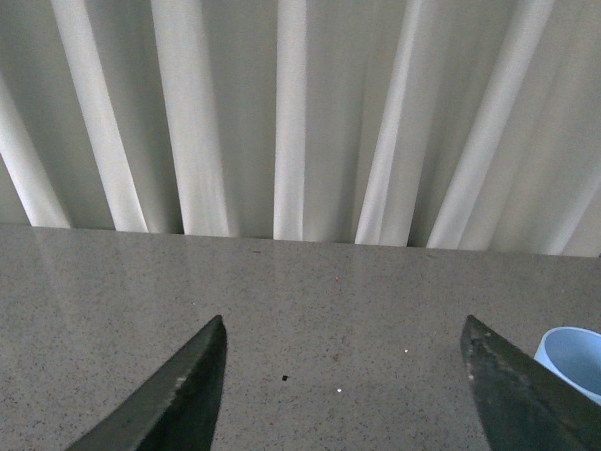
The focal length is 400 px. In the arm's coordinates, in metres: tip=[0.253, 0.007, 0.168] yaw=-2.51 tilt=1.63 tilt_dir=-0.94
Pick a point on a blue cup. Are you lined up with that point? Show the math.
Blue cup: at (586, 364)
Spot straight below the gripper: below the image
Error right in the image: about 0.254 m
Error up in the image: about 0.190 m
Image right, in the arm's axes = (cos(yaw), sin(yaw)) = (cos(-2.51), sin(-2.51)) = (-0.807, -0.590)
Image up, in the arm's axes = (-sin(yaw), cos(yaw)) = (0.590, -0.807)
Move = error right * image right + error up * image up = 0.254 * (-0.807, -0.590) + 0.190 * (0.590, -0.807) = (-0.093, -0.303) m
New position = tip + move = (0.253, 0.007) + (-0.093, -0.303) = (0.160, -0.296) m
Length of the move = sqrt((-0.093)^2 + (-0.303)^2) = 0.317 m
Lined up (within 0.02 m)? 0.317 >= 0.02, so no
